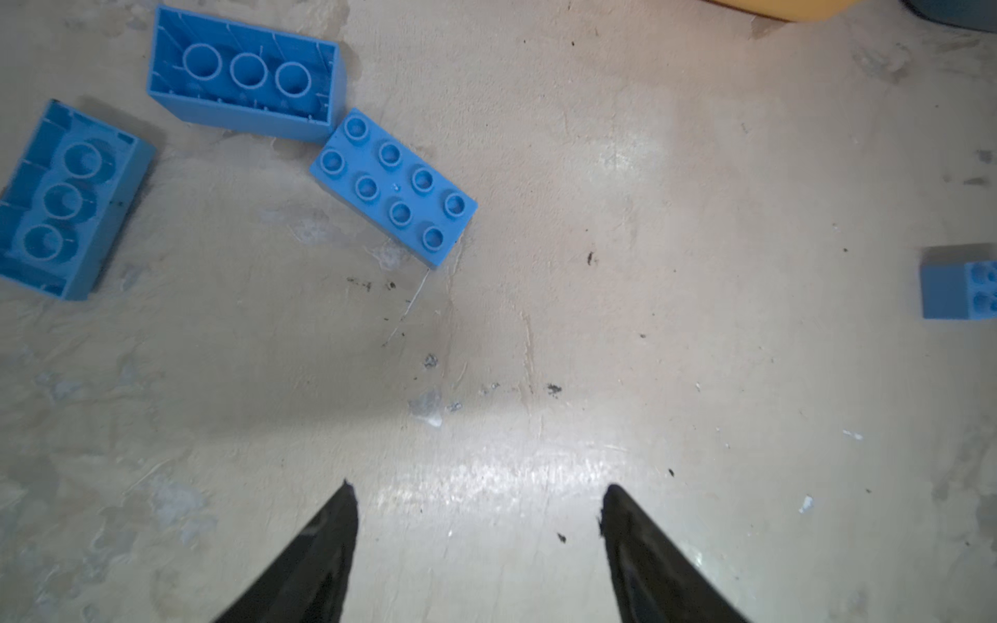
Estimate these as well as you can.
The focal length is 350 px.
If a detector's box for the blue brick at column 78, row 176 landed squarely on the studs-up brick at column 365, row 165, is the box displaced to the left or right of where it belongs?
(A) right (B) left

A

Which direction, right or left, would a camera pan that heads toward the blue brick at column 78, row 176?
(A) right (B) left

B

